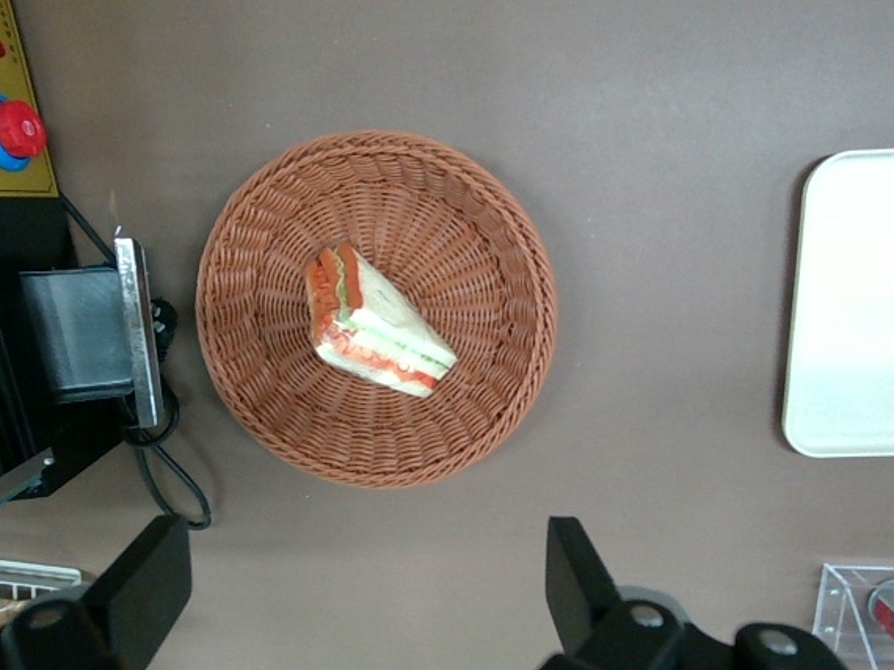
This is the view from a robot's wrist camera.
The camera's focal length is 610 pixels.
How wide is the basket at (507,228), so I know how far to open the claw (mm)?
around 290 mm
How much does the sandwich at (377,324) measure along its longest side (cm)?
around 14.7 cm
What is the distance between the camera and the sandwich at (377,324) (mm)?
around 422 mm
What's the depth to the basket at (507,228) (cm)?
around 47.5 cm
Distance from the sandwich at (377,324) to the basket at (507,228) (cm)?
around 13.4 cm
